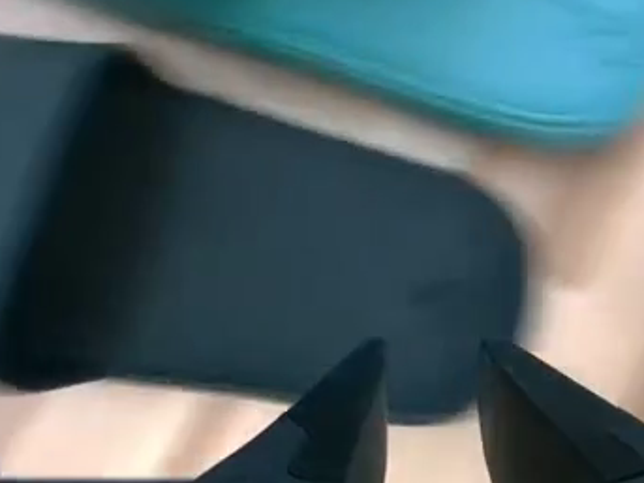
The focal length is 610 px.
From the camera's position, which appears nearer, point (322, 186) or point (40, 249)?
point (40, 249)

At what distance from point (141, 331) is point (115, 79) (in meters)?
0.067

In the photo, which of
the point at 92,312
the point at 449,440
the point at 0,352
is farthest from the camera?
the point at 449,440

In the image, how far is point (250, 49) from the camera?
193 mm

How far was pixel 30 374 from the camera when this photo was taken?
6.13 inches

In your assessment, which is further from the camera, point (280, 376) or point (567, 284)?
point (567, 284)

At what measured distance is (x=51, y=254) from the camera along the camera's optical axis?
154 mm

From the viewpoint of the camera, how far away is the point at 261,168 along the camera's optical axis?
0.176m

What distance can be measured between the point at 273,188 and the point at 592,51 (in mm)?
103

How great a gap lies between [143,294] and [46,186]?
0.130ft

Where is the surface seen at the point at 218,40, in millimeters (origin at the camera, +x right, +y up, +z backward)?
(-33, 64, -201)

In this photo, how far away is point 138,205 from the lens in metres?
0.173

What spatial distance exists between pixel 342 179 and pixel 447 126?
0.051m

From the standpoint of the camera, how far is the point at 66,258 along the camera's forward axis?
15.8 centimetres

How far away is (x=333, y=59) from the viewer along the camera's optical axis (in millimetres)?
184

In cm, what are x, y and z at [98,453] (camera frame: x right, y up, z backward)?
(-7.1, -6.8, -20.0)

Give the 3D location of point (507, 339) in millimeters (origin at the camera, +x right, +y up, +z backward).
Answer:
(50, -26, -159)

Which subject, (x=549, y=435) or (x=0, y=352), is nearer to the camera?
(x=549, y=435)

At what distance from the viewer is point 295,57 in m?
0.188

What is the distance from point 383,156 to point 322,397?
0.347 feet

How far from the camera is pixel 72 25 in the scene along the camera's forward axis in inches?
8.62

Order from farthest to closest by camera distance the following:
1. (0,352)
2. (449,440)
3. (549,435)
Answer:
1. (449,440)
2. (0,352)
3. (549,435)

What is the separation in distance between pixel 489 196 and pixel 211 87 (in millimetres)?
103
